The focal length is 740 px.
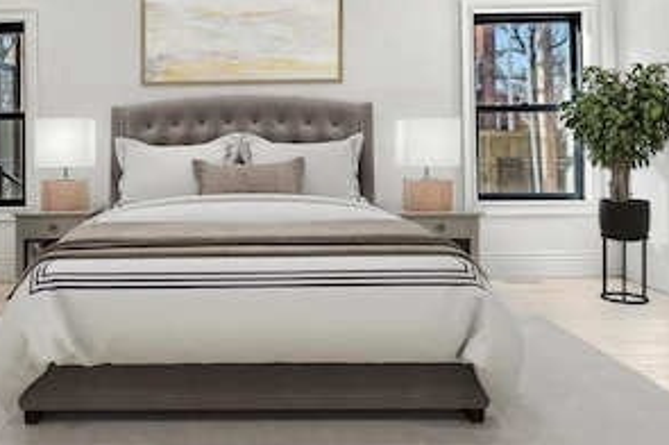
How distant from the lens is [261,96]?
5267 mm

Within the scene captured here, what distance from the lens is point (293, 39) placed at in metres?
5.32

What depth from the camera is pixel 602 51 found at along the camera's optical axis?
563cm

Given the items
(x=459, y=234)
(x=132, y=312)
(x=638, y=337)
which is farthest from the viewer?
(x=459, y=234)

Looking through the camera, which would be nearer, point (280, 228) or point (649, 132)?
point (280, 228)

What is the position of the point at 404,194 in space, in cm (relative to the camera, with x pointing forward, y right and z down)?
(526, 46, -21)

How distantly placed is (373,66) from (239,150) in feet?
4.09

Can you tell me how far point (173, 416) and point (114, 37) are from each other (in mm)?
3295

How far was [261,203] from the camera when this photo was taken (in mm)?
3915

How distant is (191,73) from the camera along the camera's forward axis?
525 cm

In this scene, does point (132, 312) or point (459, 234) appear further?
point (459, 234)

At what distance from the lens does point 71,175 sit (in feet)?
17.1

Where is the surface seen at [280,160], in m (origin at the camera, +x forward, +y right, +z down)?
(4.73, -0.36, -0.40)

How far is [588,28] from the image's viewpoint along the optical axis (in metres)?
5.62

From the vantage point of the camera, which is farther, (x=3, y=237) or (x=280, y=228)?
(x=3, y=237)

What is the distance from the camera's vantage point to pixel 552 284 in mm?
5481

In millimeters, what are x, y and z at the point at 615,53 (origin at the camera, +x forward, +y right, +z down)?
(5667, 2004, -1247)

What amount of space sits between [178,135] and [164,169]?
629mm

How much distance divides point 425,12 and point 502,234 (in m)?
1.71

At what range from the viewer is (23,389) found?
258cm

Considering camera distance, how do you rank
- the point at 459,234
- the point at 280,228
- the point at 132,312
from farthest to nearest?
the point at 459,234 → the point at 280,228 → the point at 132,312

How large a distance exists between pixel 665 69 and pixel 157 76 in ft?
10.8

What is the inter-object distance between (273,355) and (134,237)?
0.73 metres
